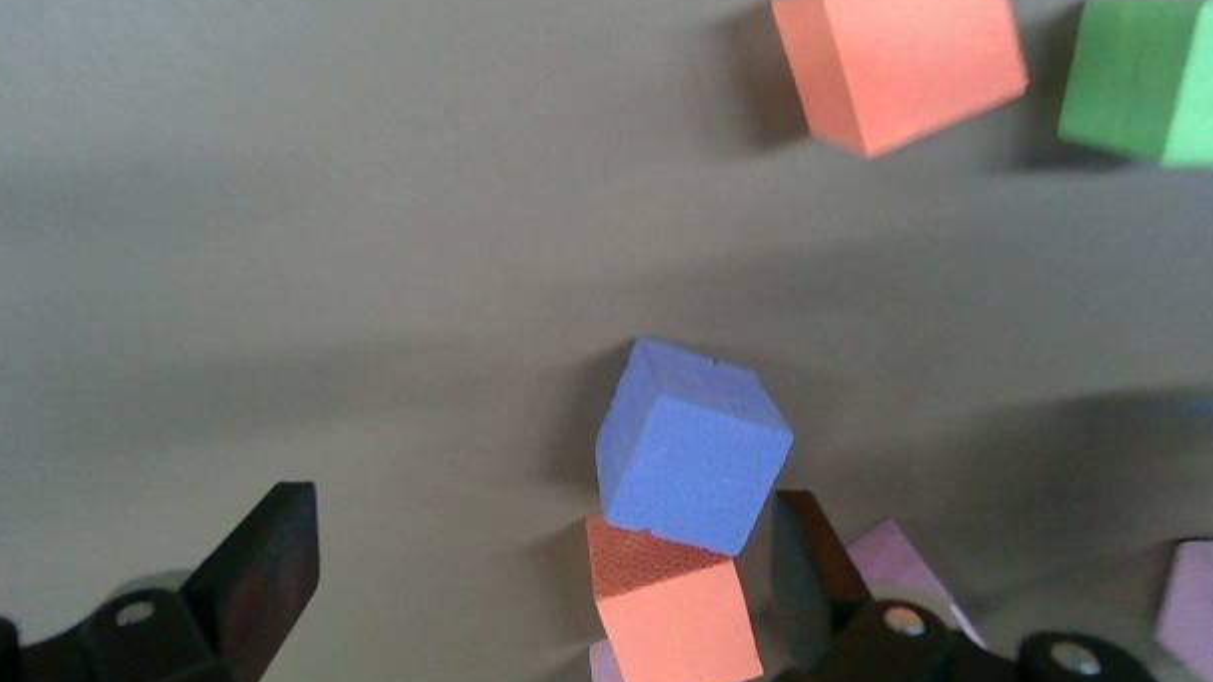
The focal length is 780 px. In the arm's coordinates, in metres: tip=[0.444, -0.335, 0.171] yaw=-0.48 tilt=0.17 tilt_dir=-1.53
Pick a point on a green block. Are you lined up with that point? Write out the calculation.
Green block: pixel (1150, 67)
Where the gripper would land: (533, 282)
Gap right in the picture ≈ 0.237 m
Gap up in the picture ≈ 0.087 m
Picture right, in the arm's axes = (cos(yaw), sin(yaw)) = (cos(-0.48), sin(-0.48)) = (0.887, -0.462)
Picture up, in the arm's axes = (-sin(yaw), cos(yaw)) = (0.462, 0.887)
Move = gap right * picture right + gap up * picture up = 0.237 * (0.887, -0.462) + 0.087 * (0.462, 0.887) = (0.250, -0.032) m
New position = tip + move = (0.444, -0.335) + (0.250, -0.032) = (0.694, -0.367) m
Length of the move = sqrt(0.250^2 + (-0.032)^2) = 0.252 m
Lined up (within 0.02 m)? 0.252 >= 0.02, so no
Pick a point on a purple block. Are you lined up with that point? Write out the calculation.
Purple block: pixel (1194, 615)
Where the gripper would land: (533, 282)
Gap right in the picture ≈ 0.331 m
Gap up in the picture ≈ -0.193 m
Picture right, in the arm's axes = (cos(yaw), sin(yaw)) = (cos(-0.48), sin(-0.48)) = (0.887, -0.462)
Picture up, in the arm's axes = (-sin(yaw), cos(yaw)) = (0.462, 0.887)
Move = gap right * picture right + gap up * picture up = 0.331 * (0.887, -0.462) + (-0.193) * (0.462, 0.887) = (0.204, -0.324) m
New position = tip + move = (0.444, -0.335) + (0.204, -0.324) = (0.648, -0.659) m
Length of the move = sqrt(0.204^2 + (-0.324)^2) = 0.383 m
Lined up (within 0.02 m)? 0.383 >= 0.02, so no
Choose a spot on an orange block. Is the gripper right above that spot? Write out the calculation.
Orange block: pixel (900, 47)
Where the gripper would land: (533, 282)
Gap right in the picture ≈ 0.128 m
Gap up in the picture ≈ 0.096 m
Picture right, in the arm's axes = (cos(yaw), sin(yaw)) = (cos(-0.48), sin(-0.48)) = (0.887, -0.462)
Picture up, in the arm's axes = (-sin(yaw), cos(yaw)) = (0.462, 0.887)
Move = gap right * picture right + gap up * picture up = 0.128 * (0.887, -0.462) + 0.096 * (0.462, 0.887) = (0.158, 0.026) m
New position = tip + move = (0.444, -0.335) + (0.158, 0.026) = (0.602, -0.309) m
Length of the move = sqrt(0.158^2 + 0.026^2) = 0.160 m
Lined up (within 0.02 m)? 0.160 >= 0.02, so no
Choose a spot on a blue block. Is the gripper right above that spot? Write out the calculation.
Blue block: pixel (696, 437)
Where the gripper would land: (533, 282)
Gap right in the picture ≈ 0.059 m
Gap up in the picture ≈ -0.047 m
Picture right, in the arm's axes = (cos(yaw), sin(yaw)) = (cos(-0.48), sin(-0.48)) = (0.887, -0.462)
Picture up, in the arm's axes = (-sin(yaw), cos(yaw)) = (0.462, 0.887)
Move = gap right * picture right + gap up * picture up = 0.059 * (0.887, -0.462) + (-0.047) * (0.462, 0.887) = (0.031, -0.069) m
New position = tip + move = (0.444, -0.335) + (0.031, -0.069) = (0.475, -0.404) m
Length of the move = sqrt(0.031^2 + (-0.069)^2) = 0.076 m
Lined up (within 0.02 m)? 0.076 >= 0.02, so no
